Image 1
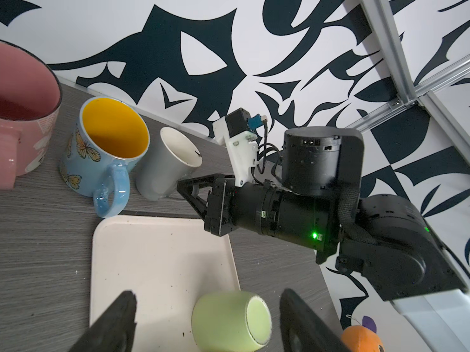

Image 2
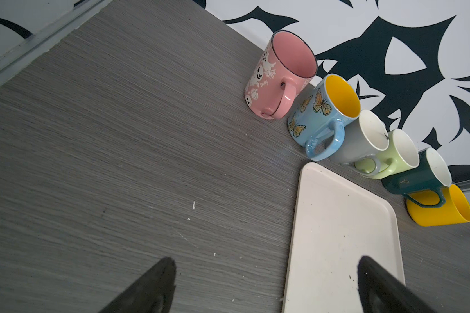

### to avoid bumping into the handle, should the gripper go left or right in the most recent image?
left

